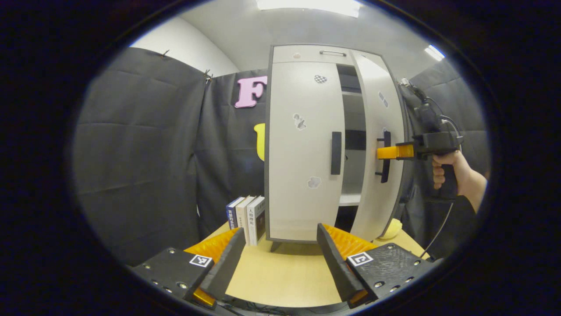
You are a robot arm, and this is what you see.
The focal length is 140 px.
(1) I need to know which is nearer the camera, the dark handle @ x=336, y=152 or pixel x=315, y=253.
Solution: The dark handle @ x=336, y=152.
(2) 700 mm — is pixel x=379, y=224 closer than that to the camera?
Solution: Yes.
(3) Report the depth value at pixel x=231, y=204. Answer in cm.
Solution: About 63.1 cm.
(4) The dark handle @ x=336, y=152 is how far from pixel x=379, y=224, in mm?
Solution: About 409 mm.
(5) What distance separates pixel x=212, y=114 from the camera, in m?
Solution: About 1.114 m.
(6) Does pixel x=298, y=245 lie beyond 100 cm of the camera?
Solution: No.
